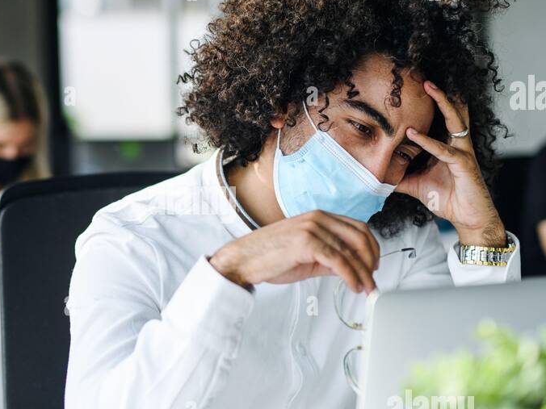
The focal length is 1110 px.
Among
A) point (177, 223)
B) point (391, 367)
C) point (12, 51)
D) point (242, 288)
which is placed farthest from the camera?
point (12, 51)

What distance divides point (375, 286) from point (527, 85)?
16.3ft

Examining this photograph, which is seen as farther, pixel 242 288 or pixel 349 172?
pixel 349 172

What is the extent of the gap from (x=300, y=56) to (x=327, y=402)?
50cm

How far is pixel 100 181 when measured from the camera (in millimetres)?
1829

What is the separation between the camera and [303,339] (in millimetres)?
1609

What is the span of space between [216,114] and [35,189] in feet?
1.07

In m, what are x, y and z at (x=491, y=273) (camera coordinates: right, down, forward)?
(0.32, 0.10, 1.65)

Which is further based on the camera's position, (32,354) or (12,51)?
(12,51)

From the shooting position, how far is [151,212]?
1593mm

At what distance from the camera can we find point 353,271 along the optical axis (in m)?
1.29

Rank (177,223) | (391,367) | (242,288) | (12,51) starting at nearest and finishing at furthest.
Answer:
(391,367), (242,288), (177,223), (12,51)

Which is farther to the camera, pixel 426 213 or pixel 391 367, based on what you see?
pixel 426 213

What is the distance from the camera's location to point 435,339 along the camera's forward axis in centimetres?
105

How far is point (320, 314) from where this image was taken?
1.63 meters

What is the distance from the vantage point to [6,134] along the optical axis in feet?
10.2

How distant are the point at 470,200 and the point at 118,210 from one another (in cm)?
52

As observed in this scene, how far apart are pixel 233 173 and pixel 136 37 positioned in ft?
32.3

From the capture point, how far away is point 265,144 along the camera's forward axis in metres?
1.67

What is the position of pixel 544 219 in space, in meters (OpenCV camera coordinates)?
(0.74, 0.04, 3.10)

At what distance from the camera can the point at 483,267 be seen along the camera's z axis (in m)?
1.66

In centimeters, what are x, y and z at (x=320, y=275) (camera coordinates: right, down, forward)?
(6, 9, 136)

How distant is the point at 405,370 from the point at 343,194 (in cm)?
61
